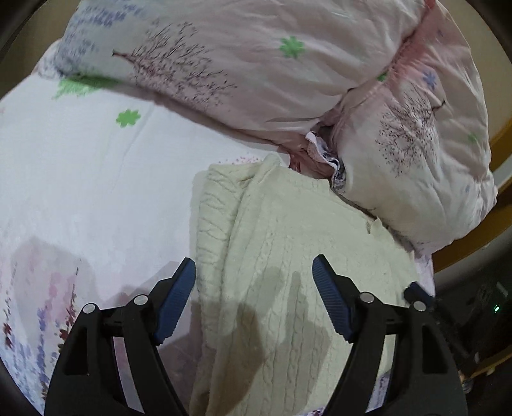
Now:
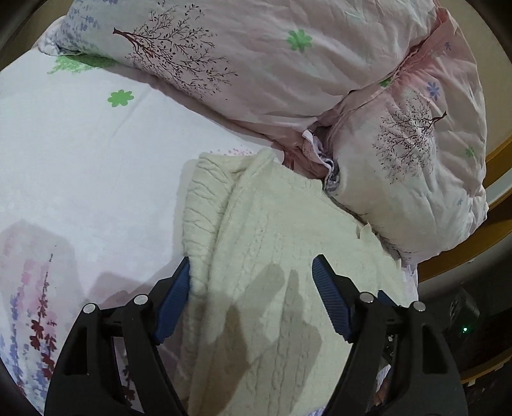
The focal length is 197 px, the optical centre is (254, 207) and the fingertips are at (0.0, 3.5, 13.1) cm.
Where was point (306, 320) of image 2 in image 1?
[318, 316]
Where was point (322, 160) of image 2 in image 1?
[327, 160]
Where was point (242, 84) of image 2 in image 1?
[242, 95]
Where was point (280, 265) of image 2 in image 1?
[290, 265]
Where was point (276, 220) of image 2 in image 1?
[285, 223]
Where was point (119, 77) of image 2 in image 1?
[123, 97]
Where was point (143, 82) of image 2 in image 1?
[147, 99]
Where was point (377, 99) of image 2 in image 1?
[375, 95]
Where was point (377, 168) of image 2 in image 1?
[381, 163]
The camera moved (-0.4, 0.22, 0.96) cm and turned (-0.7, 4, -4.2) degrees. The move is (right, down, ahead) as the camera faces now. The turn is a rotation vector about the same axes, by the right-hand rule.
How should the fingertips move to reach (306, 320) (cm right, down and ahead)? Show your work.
Match in image 1: (318, 316)
Lens distortion: too large to triangulate
Depth ~ 12.5 cm
Right of the camera ~ 3.8 cm
Down from the camera ~ 8.3 cm
From the fingertips = (right, down, depth) - fingertips = (3.8, 8.3, 12.5) - (0.0, 3.5, 13.1) = (3.8, 4.8, -0.6) cm
Between the fingers? no
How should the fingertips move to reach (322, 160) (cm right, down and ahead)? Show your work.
Match in image 1: (327, 160)
Lens distortion: small
Without the rotation = (327, 160) rotated by (0.7, -4, 4.2) degrees = (315, 163)
Shift in x = 315 - 322 = -7 px, too small to triangulate
Depth ~ 23.6 cm
Right of the camera ~ 8.7 cm
Down from the camera ~ -6.0 cm
From the fingertips = (right, down, depth) - fingertips = (8.7, -6.0, 23.6) - (0.0, 3.5, 13.1) = (8.7, -9.5, 10.5) cm
Between the fingers? no
